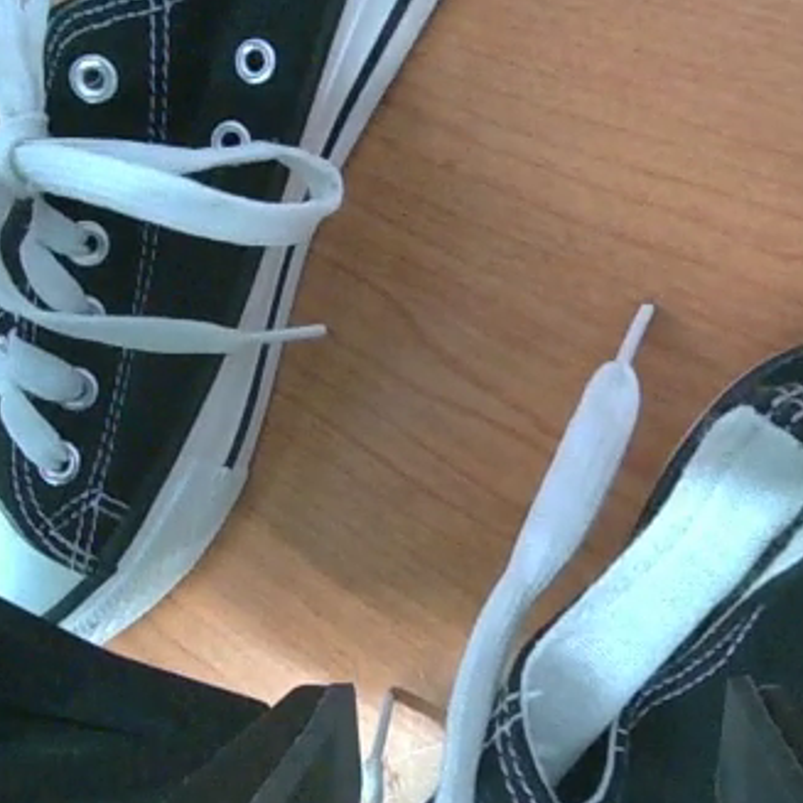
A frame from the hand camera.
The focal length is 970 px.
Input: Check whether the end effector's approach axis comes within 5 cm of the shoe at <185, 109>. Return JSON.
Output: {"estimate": false}
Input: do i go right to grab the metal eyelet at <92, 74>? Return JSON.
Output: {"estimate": false}
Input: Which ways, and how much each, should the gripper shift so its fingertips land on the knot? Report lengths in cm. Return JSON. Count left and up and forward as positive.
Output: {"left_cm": 10.3, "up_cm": 3.7, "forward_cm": 11.9}
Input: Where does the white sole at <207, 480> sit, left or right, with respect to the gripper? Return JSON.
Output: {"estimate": "left"}
